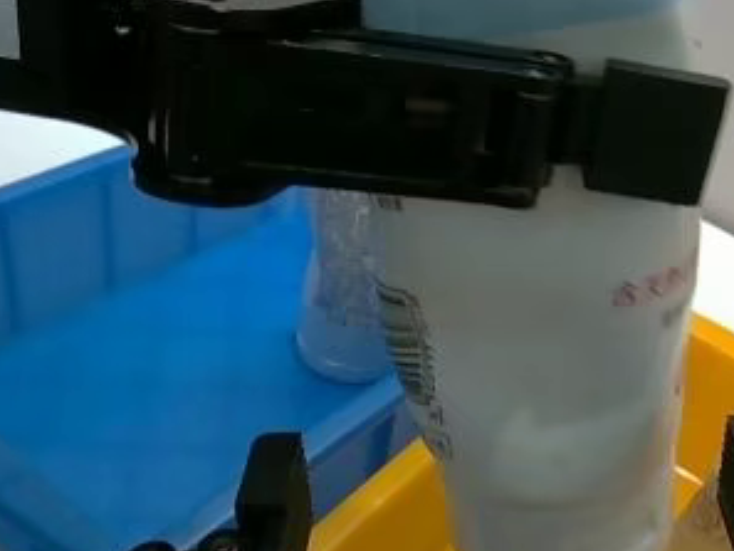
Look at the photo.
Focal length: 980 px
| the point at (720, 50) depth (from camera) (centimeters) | 51.3 |
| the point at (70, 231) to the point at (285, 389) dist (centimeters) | 10.4 |
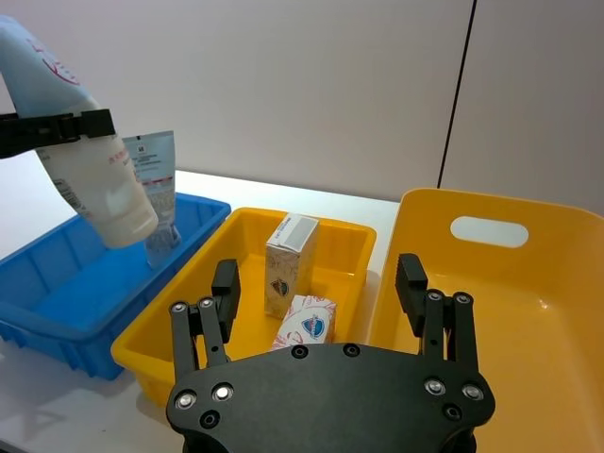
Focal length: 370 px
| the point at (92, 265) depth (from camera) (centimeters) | 47.0 |
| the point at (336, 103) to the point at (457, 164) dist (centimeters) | 19.6 |
